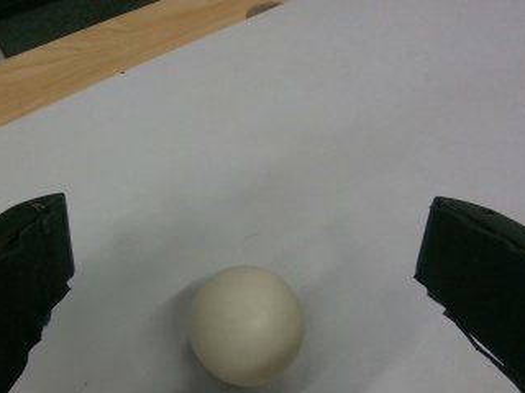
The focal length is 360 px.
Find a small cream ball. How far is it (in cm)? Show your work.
Location: (245, 321)
Edge pixels: (189, 326), (304, 326)
Size in pixels = 304 - 189 = 115 px
Real size ~ 3.7 cm
Distance = focal length * real size / size in pixels = 360 * 3.7 / 115 = 11.6 cm
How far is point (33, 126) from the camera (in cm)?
20.5
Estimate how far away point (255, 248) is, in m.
0.162
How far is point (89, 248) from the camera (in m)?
0.162
